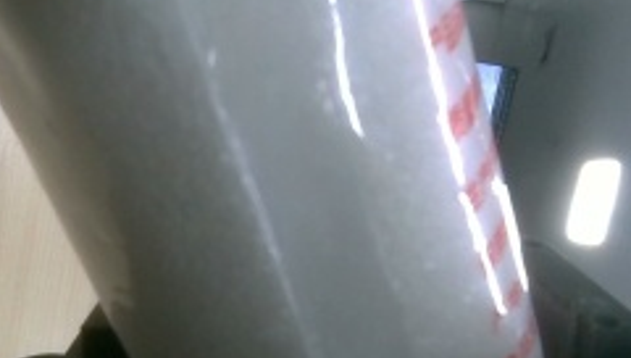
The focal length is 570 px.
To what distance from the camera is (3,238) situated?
22.1cm

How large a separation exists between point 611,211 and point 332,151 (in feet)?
10.829

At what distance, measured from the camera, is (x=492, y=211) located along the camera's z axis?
0.070 m

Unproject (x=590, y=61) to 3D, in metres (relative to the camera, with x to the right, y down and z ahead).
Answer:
(1.497, -0.632, 3.276)

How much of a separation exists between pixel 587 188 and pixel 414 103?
3.390 metres

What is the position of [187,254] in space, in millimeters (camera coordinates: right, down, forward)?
(-15, 9, 64)

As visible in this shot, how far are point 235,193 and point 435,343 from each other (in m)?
0.031

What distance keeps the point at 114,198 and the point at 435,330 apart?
4.1 cm

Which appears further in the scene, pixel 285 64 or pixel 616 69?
pixel 616 69

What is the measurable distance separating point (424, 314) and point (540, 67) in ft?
12.423

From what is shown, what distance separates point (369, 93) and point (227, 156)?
0.66 inches

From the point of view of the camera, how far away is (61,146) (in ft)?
0.206

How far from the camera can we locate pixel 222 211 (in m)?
0.063

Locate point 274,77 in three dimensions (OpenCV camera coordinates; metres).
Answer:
(-0.004, -0.011, 0.061)

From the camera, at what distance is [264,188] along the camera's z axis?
0.207ft

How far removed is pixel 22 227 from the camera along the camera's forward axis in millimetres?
235

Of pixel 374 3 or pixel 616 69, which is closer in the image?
pixel 374 3

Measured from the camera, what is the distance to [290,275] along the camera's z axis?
0.065m

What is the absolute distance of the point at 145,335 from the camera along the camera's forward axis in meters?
0.067

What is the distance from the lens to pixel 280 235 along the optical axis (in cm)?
6.4

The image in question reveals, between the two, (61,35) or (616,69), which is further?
(616,69)
